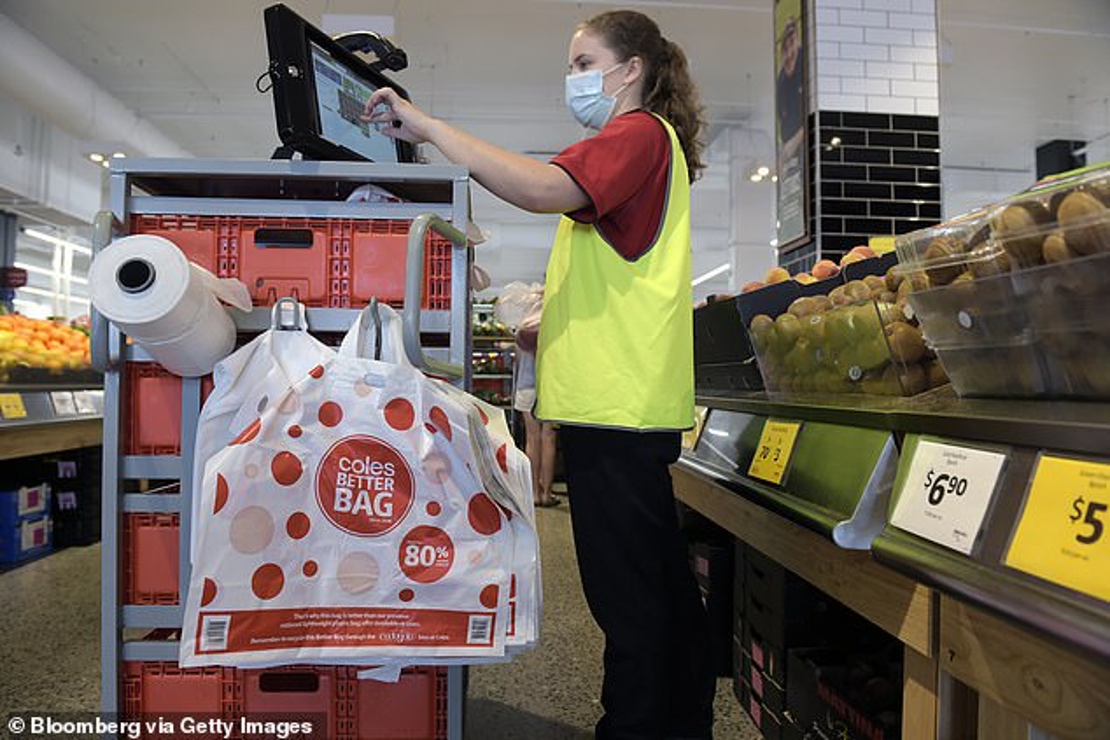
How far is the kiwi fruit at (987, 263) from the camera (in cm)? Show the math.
Edge pixels: (969, 267), (1010, 262)
Real size ~ 5.3 cm
Apparent size = sqrt((1010 - 969)**2 + (267 - 262)**2) = 41 px
Focal length ~ 760 px
Distance from the camera = focal length * real size / apparent size = 760 * 5.3 / 41 = 98.2 cm
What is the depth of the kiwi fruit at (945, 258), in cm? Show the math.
Edge pixels: (942, 236), (942, 285)
Real size ~ 7.0 cm
Apparent size = 285 - 236 = 49 px
Distance from the camera = focal length * real size / apparent size = 760 * 7.0 / 49 = 108.6 cm
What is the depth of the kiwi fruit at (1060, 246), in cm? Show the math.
Edge pixels: (1042, 254), (1076, 254)
Real size ~ 4.0 cm
Apparent size = 1076 - 1042 = 34 px
Distance from the camera = focal length * real size / apparent size = 760 * 4.0 / 34 = 89.4 cm
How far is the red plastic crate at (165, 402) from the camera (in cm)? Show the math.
Edge pixels: (152, 363), (152, 455)
Real size ~ 16.4 cm
Apparent size = 455 - 363 = 92 px
Distance from the camera = focal length * real size / apparent size = 760 * 16.4 / 92 = 135.5 cm
